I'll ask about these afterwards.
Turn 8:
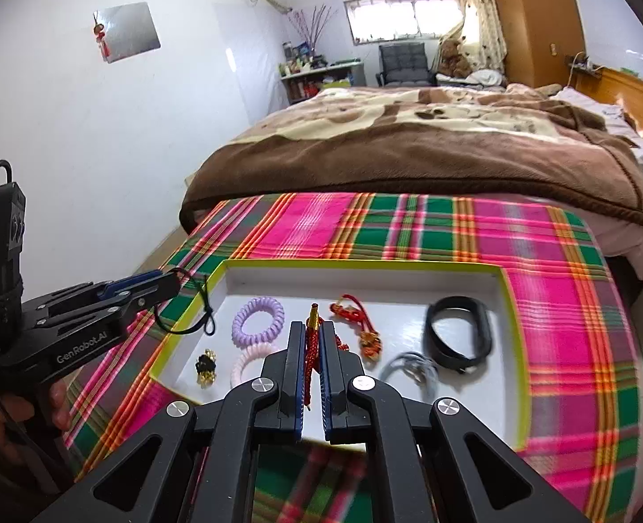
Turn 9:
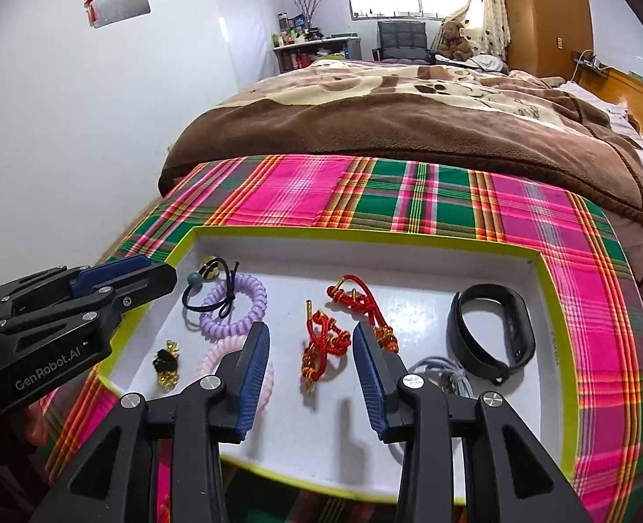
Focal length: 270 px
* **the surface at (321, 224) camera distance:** 25 centimetres.
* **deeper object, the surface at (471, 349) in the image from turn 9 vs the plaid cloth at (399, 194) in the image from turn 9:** The plaid cloth at (399, 194) in the image from turn 9.
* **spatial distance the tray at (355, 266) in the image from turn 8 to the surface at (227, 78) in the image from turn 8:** 209 centimetres.
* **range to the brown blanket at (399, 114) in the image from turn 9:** 59 centimetres.
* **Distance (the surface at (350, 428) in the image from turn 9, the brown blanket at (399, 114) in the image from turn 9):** 68 centimetres.
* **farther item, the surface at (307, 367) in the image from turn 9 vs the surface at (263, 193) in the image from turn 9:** The surface at (263, 193) in the image from turn 9.
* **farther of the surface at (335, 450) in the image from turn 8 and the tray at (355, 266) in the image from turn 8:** The tray at (355, 266) in the image from turn 8.
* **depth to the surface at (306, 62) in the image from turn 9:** 211 centimetres.
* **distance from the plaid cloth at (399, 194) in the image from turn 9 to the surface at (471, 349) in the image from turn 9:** 18 centimetres.
